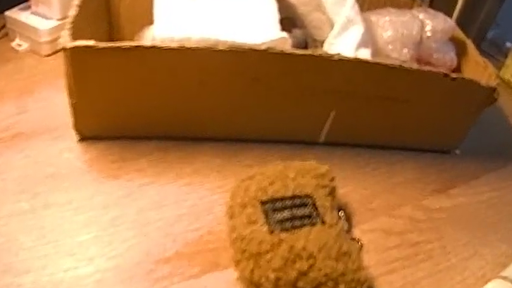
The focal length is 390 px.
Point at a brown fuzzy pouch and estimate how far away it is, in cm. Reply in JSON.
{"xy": [295, 247], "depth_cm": 15.0}
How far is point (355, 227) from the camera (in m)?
0.198
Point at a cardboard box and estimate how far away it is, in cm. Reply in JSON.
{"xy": [126, 88], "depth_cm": 18.3}
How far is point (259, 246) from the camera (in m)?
0.152
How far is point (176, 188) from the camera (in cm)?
19.9
